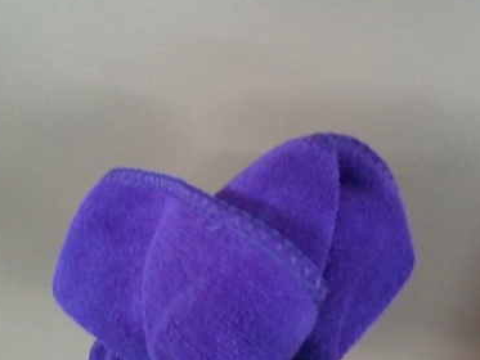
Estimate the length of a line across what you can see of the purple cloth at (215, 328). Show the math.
Real size ≈ 10.2 cm
Endpoints: (91, 350), (393, 297)
Size in pixels = sqrt((393 - 91)^2 + (350 - 297)^2) = 307 px
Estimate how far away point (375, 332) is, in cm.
36.5
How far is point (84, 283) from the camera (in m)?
0.153
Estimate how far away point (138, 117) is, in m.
0.316
